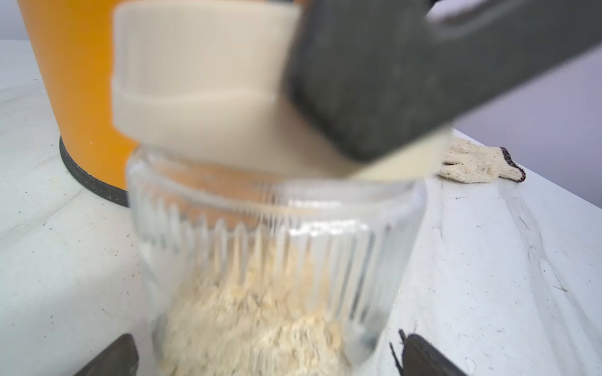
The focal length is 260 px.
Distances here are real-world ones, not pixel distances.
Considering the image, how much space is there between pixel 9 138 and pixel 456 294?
40.4 cm

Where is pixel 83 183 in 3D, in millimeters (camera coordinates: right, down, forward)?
(-176, -3, 197)

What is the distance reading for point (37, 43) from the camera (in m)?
0.16

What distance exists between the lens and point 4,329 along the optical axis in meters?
0.12

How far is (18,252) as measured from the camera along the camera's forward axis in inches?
5.77

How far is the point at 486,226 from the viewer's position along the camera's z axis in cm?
30.8

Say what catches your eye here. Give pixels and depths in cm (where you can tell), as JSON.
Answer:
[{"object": "small clear ribbed jar", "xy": [270, 246]}, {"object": "lid", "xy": [209, 82]}, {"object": "orange bin", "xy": [78, 69], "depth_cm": 15.1}]

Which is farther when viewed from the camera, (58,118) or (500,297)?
(500,297)

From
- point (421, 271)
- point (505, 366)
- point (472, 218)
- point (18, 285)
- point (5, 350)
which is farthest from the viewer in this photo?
point (472, 218)

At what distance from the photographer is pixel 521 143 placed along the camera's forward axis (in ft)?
1.67

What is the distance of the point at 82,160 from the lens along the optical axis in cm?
19.2

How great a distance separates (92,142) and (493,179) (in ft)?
1.53

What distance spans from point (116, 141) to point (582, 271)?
0.44 metres

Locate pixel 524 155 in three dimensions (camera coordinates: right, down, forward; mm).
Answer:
(389, -52, 511)

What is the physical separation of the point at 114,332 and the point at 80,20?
160 mm

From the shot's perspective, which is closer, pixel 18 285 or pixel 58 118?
pixel 18 285

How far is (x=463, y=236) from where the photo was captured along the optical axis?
11.13 inches

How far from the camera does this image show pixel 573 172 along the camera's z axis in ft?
1.57
